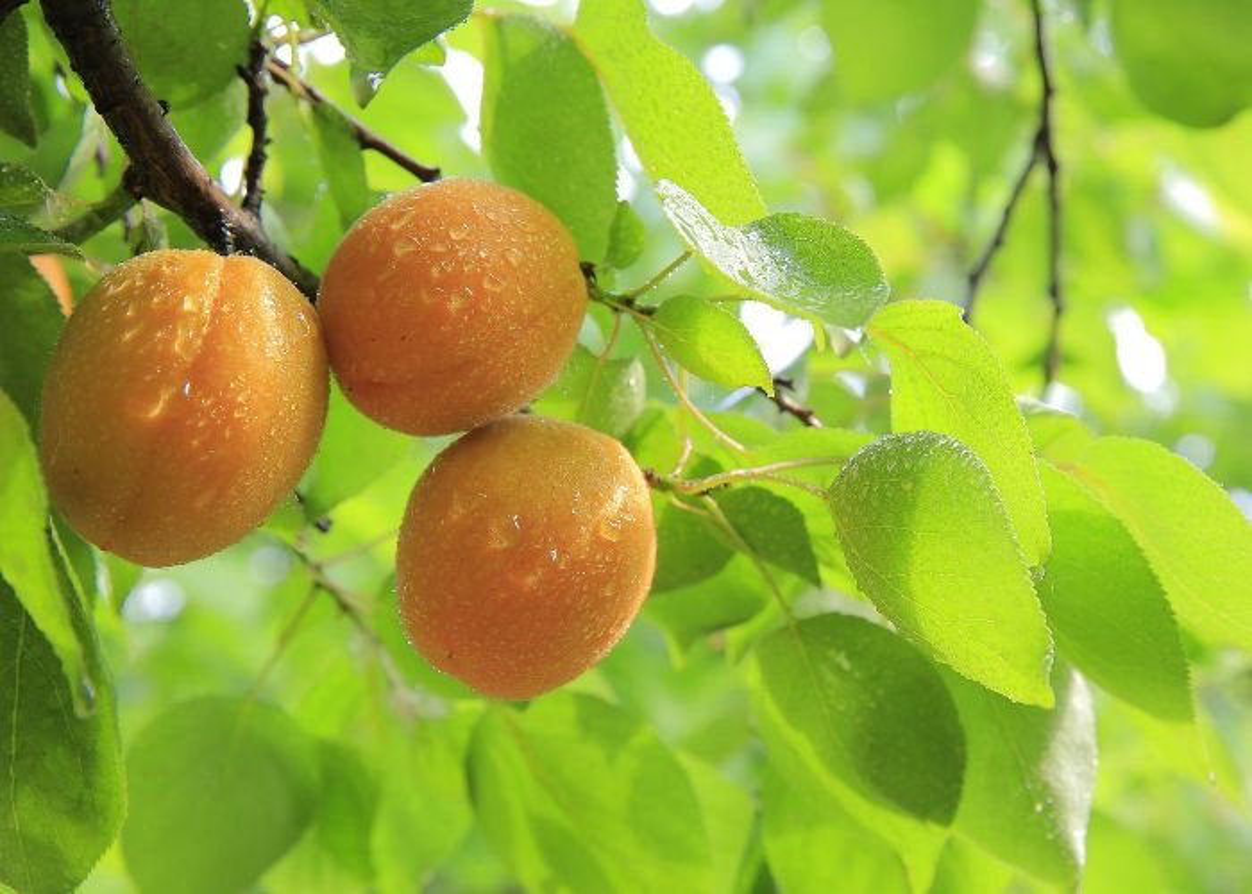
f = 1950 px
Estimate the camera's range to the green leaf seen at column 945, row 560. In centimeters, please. Approximately 31.8cm
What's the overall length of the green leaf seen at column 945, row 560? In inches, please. Approximately 2.0in
